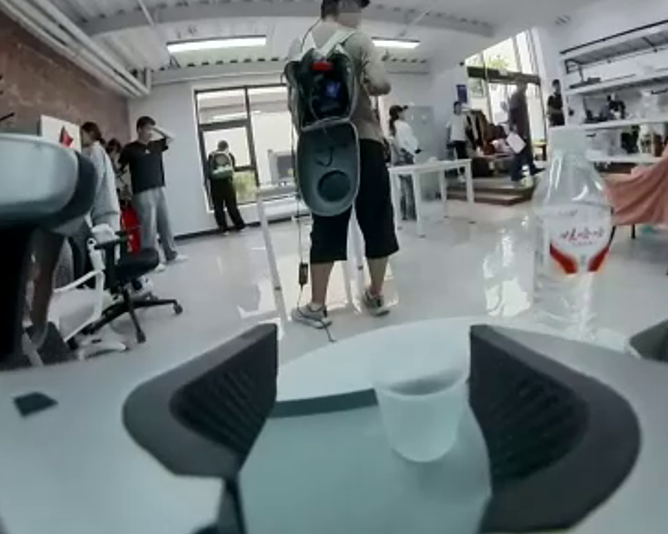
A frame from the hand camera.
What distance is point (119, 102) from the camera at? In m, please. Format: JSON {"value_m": 3.365}
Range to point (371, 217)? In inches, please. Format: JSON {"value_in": 55.1}
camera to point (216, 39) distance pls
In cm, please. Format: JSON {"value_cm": 238.6}
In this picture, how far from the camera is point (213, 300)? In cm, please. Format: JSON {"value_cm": 222.8}
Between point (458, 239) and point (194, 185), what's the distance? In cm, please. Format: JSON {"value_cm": 428.5}
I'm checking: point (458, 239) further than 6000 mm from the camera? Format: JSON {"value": false}
